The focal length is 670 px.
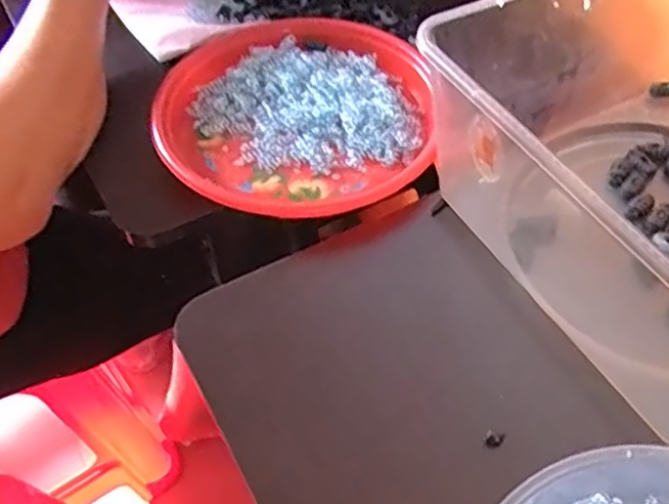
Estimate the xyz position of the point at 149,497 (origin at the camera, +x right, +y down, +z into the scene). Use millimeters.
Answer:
(-310, 414, 1135)

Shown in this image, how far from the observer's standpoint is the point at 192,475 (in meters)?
1.191

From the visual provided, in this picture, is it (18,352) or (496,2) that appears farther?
(18,352)

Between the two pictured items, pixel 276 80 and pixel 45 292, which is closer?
pixel 276 80

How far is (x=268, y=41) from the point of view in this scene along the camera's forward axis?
640 mm

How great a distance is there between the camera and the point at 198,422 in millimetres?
1156

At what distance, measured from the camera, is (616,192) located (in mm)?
529

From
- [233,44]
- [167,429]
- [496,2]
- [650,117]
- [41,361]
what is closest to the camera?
[496,2]

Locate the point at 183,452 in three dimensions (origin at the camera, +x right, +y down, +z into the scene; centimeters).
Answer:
(-26.7, 35.6, 119.6)

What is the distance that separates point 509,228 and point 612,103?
0.592 ft

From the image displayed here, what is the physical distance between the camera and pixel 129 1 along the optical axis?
0.691 m

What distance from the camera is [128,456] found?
44.04 inches

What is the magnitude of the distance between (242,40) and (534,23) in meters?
0.285

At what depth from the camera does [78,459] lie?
1.198 meters

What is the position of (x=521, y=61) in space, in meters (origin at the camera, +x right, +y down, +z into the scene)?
(0.137, -0.139, 0.486)

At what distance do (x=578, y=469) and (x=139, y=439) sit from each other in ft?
2.998

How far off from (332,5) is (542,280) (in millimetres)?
369

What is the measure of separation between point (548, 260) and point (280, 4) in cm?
38.9

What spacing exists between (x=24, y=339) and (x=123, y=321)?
9.8 cm

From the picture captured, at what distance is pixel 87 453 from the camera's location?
1.215 m

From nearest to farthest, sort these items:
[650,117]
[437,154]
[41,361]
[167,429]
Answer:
1. [437,154]
2. [650,117]
3. [41,361]
4. [167,429]

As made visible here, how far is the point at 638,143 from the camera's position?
21.78 inches
